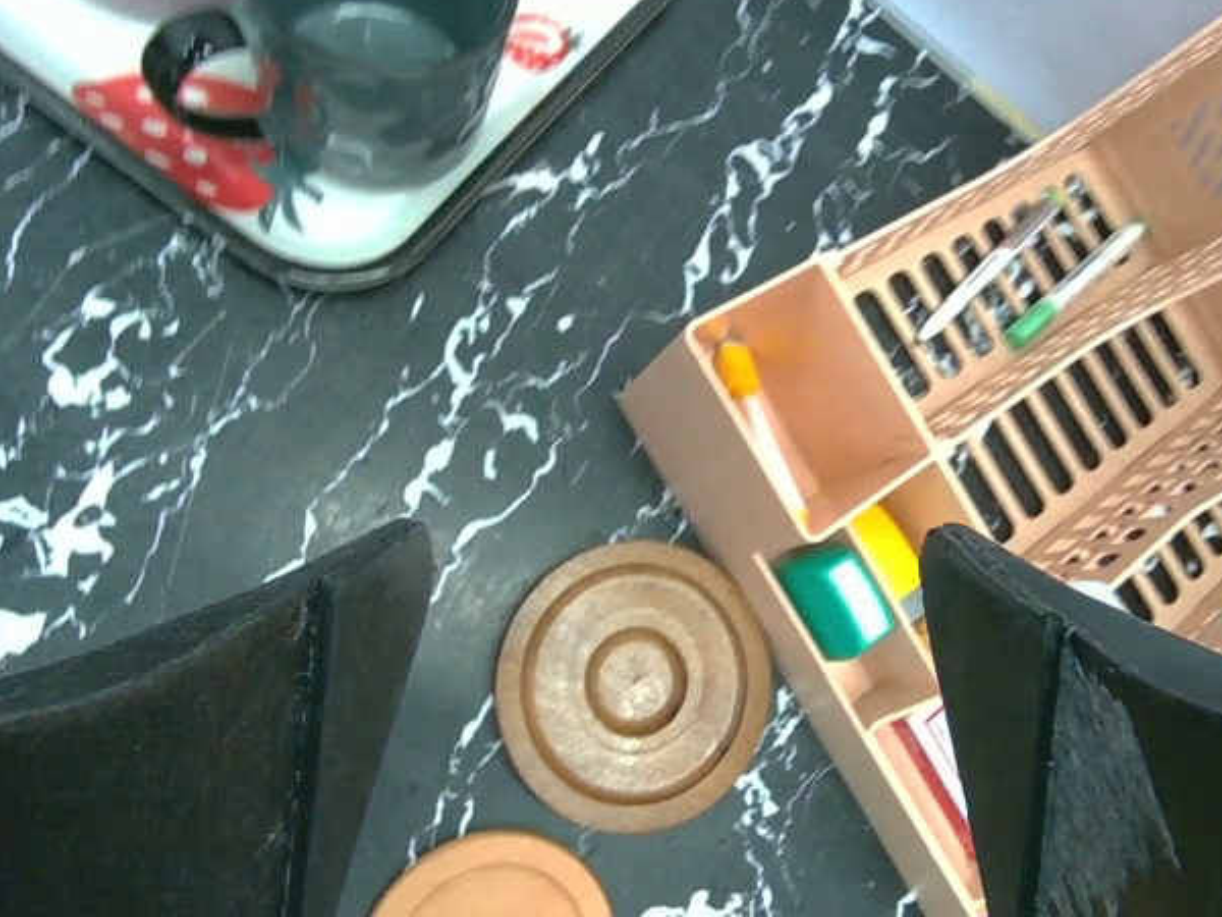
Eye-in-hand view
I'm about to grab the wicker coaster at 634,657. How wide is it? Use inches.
4.2 in

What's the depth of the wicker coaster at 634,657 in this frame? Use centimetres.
34.5 cm

